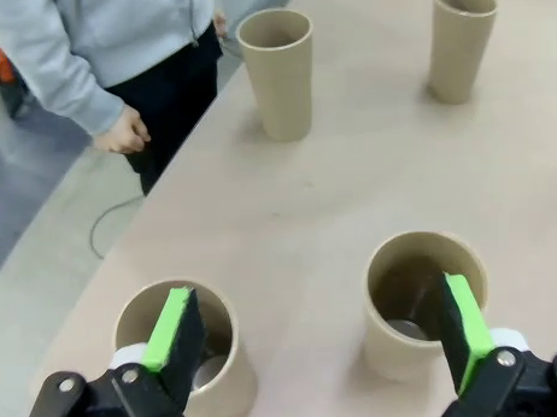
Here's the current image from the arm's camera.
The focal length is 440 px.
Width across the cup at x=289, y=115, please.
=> Around 7.5 centimeters.
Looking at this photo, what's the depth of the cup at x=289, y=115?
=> Around 54.8 centimeters.
